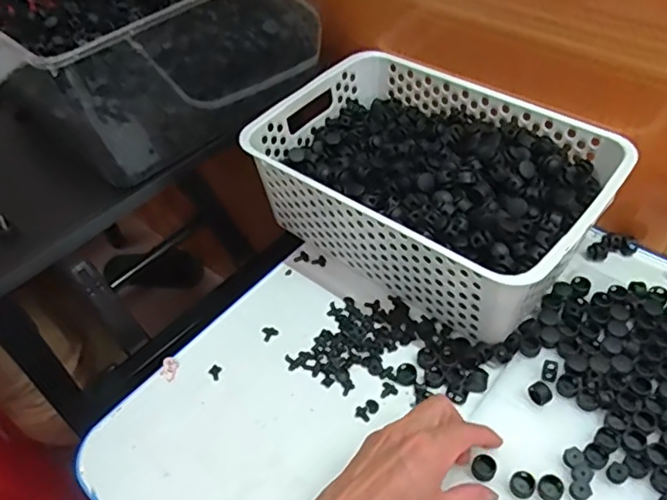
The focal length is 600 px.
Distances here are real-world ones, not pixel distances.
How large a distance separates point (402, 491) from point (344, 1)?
48.3 cm

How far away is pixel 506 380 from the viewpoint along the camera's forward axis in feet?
1.61

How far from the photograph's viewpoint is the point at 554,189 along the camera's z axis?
0.52m

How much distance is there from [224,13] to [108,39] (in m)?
0.19

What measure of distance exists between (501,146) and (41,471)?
0.92 meters

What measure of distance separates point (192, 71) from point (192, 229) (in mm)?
219

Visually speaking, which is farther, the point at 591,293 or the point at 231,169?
the point at 231,169

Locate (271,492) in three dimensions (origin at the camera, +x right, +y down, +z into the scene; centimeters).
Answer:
(-4.7, 18.4, 45.5)

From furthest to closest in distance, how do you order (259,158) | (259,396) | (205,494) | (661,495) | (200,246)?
(200,246) > (259,158) > (259,396) > (205,494) > (661,495)

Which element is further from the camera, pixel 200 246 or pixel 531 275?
pixel 200 246

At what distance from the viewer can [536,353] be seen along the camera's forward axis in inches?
19.51

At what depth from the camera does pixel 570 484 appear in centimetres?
42.3

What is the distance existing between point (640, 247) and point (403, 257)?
9.83 inches

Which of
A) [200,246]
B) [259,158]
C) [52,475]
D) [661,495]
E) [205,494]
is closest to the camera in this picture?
[661,495]

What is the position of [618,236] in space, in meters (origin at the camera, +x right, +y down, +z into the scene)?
(0.276, -0.013, 0.582)

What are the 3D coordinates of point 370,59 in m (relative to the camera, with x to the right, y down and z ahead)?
(0.039, -0.205, 0.645)

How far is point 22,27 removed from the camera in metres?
0.64

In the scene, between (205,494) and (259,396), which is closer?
(205,494)

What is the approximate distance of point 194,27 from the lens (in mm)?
591

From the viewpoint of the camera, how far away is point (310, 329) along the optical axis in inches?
21.47

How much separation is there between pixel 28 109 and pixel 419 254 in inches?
17.50

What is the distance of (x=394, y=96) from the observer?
66.5cm

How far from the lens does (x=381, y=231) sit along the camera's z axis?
0.50m
